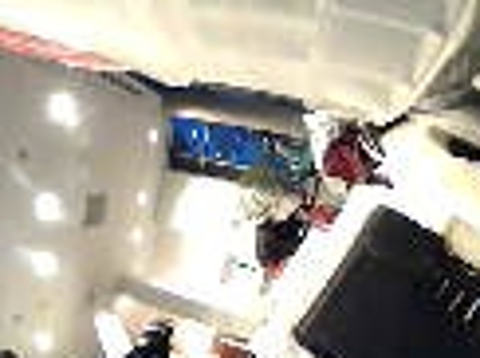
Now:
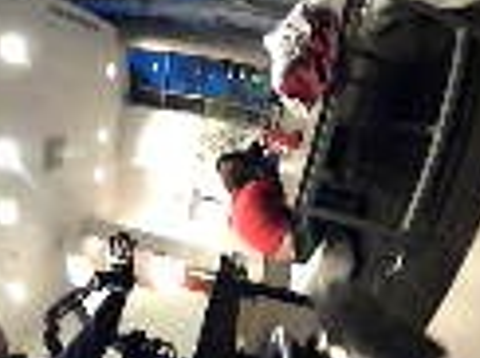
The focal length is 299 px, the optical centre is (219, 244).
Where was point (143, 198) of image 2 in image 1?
[178, 261]
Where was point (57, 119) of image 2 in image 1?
[98, 179]
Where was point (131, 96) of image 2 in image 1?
[171, 161]
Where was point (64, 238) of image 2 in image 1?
[97, 294]
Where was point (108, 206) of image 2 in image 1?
[142, 267]
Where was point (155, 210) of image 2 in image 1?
[189, 274]
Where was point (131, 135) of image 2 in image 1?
[169, 199]
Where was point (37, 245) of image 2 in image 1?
[70, 299]
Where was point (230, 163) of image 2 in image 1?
[265, 233]
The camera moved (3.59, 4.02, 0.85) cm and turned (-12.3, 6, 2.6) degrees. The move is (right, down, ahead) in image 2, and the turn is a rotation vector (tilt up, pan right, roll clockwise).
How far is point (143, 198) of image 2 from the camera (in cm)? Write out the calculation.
Same point in image 1: (178, 261)
Lens distortion: small
Corrected for the turn = (178, 261) rotated by (12.3, -6, -2.6) degrees = (144, 199)
Shift in x = 144 - 143 = 1 px, too small to triangulate
Estimated depth ~ 637.2 cm
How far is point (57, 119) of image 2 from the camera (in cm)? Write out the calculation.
Same point in image 1: (98, 179)
Lens distortion: too large to triangulate
Estimated depth ~ 426.7 cm
